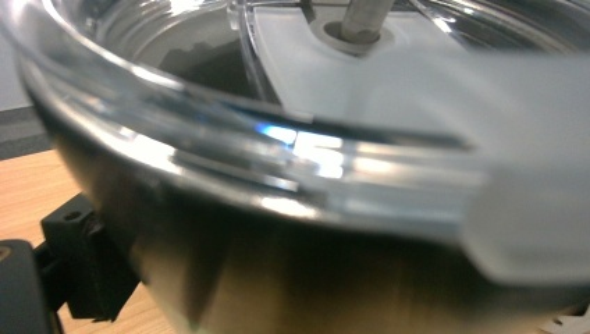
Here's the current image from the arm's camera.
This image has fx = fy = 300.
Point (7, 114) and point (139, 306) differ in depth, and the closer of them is point (139, 306).
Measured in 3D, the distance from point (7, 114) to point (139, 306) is one thousand seven hundred eighty-six millimetres.
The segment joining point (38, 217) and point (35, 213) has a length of eight millimetres.
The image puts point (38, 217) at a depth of three hundred twenty-one millimetres.
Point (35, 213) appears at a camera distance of three hundred twenty-five millimetres.
